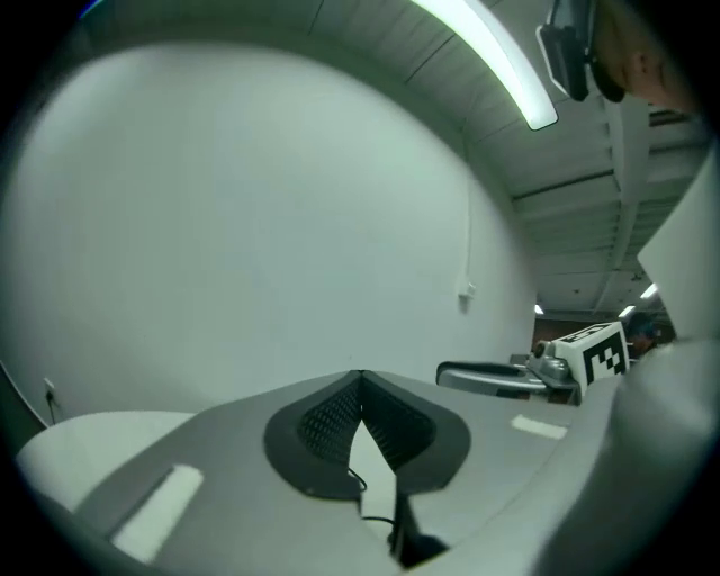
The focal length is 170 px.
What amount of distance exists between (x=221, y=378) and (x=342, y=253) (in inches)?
18.92

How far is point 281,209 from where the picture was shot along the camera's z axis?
41.2cm

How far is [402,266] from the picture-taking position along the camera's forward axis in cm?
57.6

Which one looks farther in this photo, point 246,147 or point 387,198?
point 387,198

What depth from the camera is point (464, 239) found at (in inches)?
29.64

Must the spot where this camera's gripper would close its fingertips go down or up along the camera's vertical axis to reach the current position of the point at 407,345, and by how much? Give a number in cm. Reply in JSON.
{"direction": "down", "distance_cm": 16.6}

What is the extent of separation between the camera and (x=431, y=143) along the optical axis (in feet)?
2.29

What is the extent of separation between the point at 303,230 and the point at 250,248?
146mm

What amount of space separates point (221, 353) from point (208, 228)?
31.7cm

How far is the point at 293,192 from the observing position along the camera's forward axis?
0.42 m

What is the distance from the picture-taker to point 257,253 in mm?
388

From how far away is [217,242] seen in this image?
345 millimetres

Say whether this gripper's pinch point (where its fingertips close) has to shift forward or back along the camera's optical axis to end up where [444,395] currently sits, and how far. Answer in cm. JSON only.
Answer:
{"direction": "back", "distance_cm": 3.7}

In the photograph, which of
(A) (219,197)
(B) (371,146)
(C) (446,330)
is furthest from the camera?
(C) (446,330)

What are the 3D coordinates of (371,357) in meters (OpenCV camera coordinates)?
(0.039, 0.231, 0.517)

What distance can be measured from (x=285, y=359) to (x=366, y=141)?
0.78 meters

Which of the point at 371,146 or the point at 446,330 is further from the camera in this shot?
the point at 446,330

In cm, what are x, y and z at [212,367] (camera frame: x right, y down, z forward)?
(-37.7, 21.1, 32.7)

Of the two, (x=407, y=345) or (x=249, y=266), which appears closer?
(x=249, y=266)

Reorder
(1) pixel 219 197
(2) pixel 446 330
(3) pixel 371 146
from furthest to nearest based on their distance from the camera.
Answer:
(2) pixel 446 330
(3) pixel 371 146
(1) pixel 219 197

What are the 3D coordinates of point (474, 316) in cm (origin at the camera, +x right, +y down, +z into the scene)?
(59.5, 16.4, 77.6)

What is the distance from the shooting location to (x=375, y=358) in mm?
522

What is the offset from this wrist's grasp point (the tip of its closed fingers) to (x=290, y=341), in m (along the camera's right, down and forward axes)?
(-0.190, 0.096, 0.309)

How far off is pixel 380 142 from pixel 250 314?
756 mm

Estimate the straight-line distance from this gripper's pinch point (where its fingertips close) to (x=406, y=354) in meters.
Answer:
0.53

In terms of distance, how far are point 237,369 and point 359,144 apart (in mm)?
811

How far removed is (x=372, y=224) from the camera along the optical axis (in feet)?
1.74
